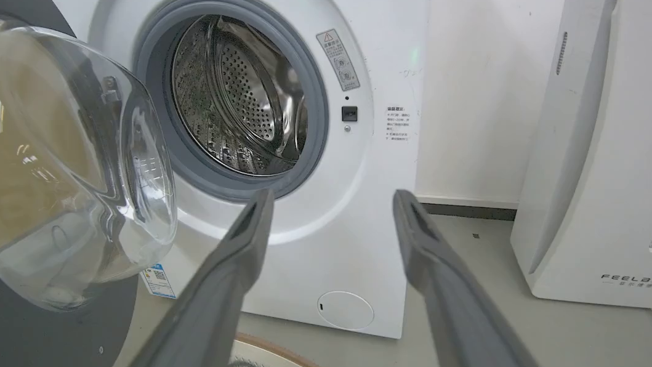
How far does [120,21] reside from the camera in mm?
455

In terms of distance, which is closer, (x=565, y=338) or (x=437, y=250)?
(x=437, y=250)

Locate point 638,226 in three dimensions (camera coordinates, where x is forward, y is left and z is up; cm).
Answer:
(52.9, -57.4, -7.9)

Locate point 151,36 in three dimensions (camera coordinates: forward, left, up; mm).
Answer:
(451, 265, 223)

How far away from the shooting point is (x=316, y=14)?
38.2 cm

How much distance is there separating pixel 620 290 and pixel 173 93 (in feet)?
3.263

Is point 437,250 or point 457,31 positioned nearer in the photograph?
point 437,250

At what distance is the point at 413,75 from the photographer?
0.371 metres

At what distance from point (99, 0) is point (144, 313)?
26.37 inches

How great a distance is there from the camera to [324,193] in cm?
50.3

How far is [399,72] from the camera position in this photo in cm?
37.3

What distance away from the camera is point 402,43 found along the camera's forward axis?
35.8 cm

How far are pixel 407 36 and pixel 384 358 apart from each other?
1.893ft

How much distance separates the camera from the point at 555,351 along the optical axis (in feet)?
1.895

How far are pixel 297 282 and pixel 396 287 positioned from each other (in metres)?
0.189

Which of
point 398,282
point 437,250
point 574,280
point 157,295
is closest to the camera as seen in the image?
point 437,250

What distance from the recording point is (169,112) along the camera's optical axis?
56.3 cm

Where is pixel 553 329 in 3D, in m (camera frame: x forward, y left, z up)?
(0.621, -0.481, -0.309)

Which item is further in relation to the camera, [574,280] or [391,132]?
[574,280]

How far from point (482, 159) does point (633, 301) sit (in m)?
0.470

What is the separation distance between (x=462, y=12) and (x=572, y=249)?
60.3 cm

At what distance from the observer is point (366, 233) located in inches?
19.61

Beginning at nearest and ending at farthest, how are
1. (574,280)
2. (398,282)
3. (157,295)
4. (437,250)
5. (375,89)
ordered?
(437,250) → (375,89) → (398,282) → (574,280) → (157,295)
